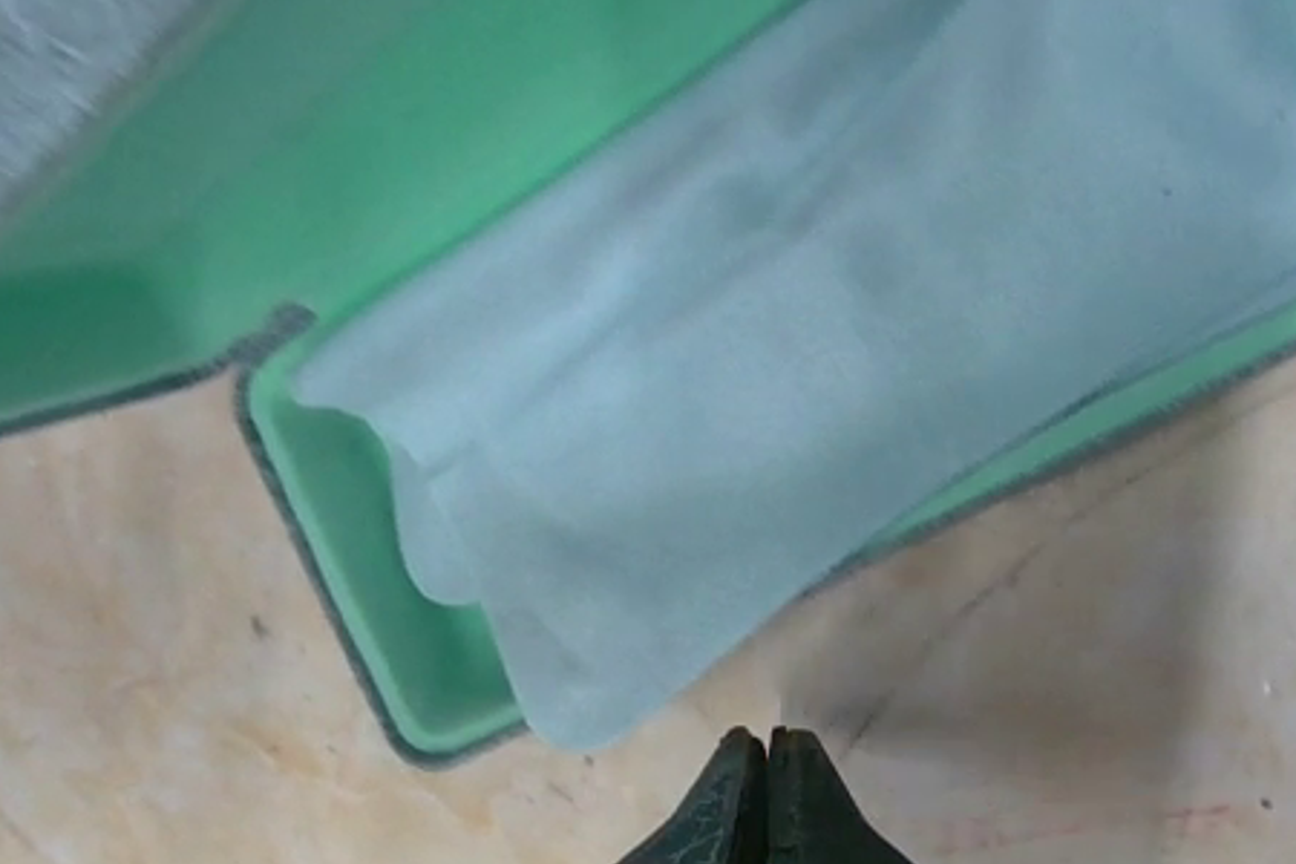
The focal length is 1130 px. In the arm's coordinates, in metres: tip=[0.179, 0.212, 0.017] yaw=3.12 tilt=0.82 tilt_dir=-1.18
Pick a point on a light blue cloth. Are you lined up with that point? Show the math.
Light blue cloth: pixel (1069, 133)
Spot straight below the gripper: (802, 733)
Gap right in the image ≈ 0.035 m
Gap up in the image ≈ 0.075 m
Image right, in the arm's axes = (cos(yaw), sin(yaw)) = (cos(3.12), sin(3.12)) = (-1.000, 0.022)
Image up, in the arm's axes = (-sin(yaw), cos(yaw)) = (-0.022, -1.000)
Move = gap right * image right + gap up * image up = 0.035 * (-1.000, 0.022) + 0.075 * (-0.022, -1.000) = (-0.037, -0.074) m
New position = tip + move = (0.179, 0.212) + (-0.037, -0.074) = (0.142, 0.138) m
Length of the move = sqrt((-0.037)^2 + (-0.074)^2) = 0.083 m
Lined up (within 0.02 m)? 0.083 >= 0.02, so no
